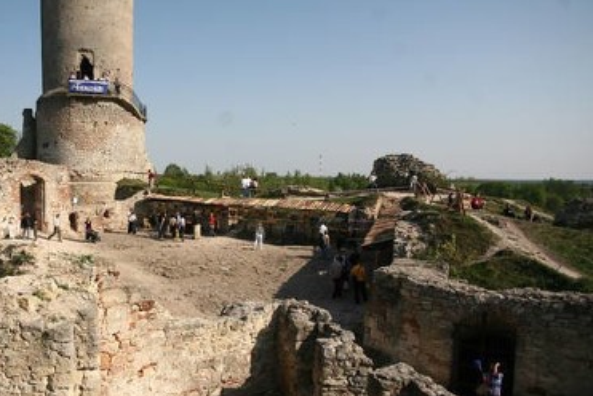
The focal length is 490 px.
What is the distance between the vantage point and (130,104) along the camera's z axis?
89.1 feet

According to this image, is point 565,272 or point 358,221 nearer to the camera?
point 565,272

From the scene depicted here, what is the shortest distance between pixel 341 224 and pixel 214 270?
660cm

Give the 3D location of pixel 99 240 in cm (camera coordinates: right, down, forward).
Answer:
(-877, 190, 2066)

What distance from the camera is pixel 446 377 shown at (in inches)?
448

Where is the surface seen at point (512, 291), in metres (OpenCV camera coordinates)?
(4.63, 2.06, 11.51)

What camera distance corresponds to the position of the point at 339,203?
2380 centimetres

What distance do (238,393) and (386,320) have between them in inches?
203

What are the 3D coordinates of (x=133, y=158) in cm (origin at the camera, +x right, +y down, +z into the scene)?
(-958, -229, 2754)

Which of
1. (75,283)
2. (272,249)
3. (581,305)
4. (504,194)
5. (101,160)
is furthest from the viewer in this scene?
(504,194)

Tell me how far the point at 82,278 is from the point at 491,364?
9144 millimetres

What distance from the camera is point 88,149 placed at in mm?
26103

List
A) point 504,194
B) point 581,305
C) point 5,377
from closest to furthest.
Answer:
point 5,377 → point 581,305 → point 504,194

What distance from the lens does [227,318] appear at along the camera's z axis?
8390 mm

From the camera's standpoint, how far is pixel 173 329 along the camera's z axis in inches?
300

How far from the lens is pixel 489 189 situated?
181ft

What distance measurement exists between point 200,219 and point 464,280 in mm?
13449

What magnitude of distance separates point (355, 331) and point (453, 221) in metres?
6.18

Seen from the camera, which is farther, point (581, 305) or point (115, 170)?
point (115, 170)

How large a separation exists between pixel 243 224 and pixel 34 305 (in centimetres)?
1720

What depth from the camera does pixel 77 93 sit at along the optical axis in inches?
1014

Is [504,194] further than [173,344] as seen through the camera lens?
Yes

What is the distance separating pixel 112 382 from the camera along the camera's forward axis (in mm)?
6853
